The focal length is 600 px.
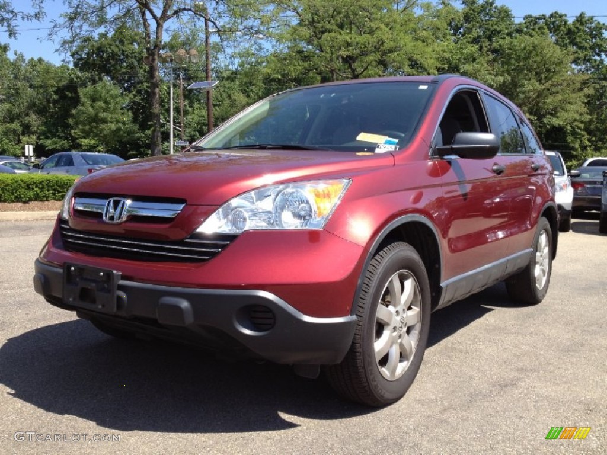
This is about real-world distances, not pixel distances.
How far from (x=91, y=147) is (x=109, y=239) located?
51084 mm

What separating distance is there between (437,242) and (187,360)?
1.70 meters

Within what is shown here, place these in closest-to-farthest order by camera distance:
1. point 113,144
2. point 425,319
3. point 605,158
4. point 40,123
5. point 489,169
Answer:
point 425,319
point 489,169
point 605,158
point 113,144
point 40,123

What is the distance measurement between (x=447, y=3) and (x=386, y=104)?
66.6 feet

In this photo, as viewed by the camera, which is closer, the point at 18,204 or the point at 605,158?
the point at 18,204

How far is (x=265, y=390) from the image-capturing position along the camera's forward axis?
3.34m

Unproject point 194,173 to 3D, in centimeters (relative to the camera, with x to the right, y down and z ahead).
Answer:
(-53, -26, 292)

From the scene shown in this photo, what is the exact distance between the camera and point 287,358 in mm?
2672

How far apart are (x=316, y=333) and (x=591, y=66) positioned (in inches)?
2185

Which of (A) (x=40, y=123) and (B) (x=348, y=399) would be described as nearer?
(B) (x=348, y=399)

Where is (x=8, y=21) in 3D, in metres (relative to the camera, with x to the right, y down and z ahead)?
(-8.53, -5.94, 17.42)

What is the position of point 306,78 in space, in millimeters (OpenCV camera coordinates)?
(115, -5271, 21344)

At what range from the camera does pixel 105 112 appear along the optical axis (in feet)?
158

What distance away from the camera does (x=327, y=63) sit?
20.6 m

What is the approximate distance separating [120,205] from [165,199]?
0.27 m

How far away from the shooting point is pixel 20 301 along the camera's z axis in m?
5.15

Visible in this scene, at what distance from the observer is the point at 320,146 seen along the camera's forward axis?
3.59 meters

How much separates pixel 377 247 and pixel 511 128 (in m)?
2.67

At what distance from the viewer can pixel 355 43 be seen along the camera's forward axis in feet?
64.5

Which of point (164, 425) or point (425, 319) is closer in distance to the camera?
point (164, 425)

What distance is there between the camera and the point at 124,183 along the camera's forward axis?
2975 millimetres

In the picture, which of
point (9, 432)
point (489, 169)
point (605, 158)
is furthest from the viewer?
point (605, 158)

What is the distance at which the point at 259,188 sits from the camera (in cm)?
271
